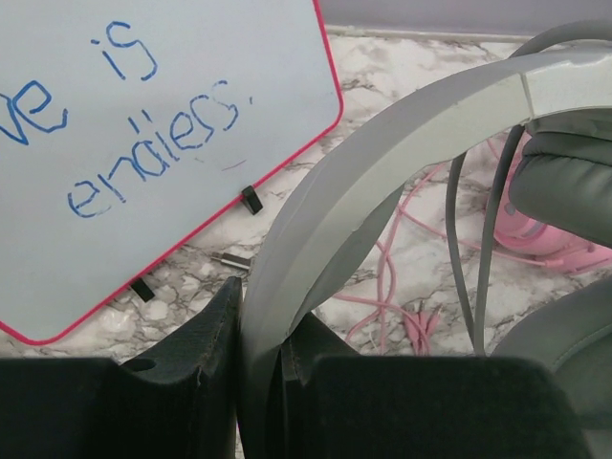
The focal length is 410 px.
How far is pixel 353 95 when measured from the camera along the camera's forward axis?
0.551m

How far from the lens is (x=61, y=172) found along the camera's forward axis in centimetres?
33.0

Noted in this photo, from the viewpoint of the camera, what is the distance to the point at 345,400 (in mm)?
33

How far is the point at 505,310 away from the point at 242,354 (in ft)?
1.694

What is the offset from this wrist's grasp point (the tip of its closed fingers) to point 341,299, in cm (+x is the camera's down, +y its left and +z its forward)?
(6.2, -5.7, 34.0)

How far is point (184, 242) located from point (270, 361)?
36.8 cm

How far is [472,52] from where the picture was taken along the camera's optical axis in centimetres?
61.0

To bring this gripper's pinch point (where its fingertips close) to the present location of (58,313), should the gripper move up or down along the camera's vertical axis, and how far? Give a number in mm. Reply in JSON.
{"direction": "down", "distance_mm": 60}

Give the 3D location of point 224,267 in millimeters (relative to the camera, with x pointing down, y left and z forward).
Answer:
(43, 93, 466)

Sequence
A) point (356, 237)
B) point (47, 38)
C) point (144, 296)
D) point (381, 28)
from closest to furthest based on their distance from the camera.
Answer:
point (356, 237) → point (47, 38) → point (144, 296) → point (381, 28)

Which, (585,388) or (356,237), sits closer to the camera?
(356,237)

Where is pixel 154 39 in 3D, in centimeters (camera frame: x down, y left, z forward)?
(-15.5, 12.4, 33.1)

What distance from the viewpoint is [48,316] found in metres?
0.376

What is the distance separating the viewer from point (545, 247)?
0.482 metres

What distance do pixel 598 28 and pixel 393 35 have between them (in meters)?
0.552

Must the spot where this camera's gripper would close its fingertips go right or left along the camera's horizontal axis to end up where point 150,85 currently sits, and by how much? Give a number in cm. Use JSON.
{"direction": "left", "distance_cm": 11.7}

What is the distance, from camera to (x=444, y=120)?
80 mm

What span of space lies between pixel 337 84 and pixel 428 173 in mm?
172

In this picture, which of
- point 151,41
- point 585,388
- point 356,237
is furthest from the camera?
point 151,41

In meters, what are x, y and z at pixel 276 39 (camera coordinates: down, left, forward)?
(-0.184, 0.029, 0.401)

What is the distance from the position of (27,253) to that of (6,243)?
1.9 centimetres

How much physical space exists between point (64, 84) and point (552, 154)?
327 mm

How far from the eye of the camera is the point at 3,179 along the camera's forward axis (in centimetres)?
30.5

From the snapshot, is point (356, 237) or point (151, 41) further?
point (151, 41)

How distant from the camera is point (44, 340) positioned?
0.384 meters

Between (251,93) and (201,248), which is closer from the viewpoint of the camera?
(251,93)

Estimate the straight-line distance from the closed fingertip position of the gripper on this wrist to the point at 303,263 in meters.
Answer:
0.066
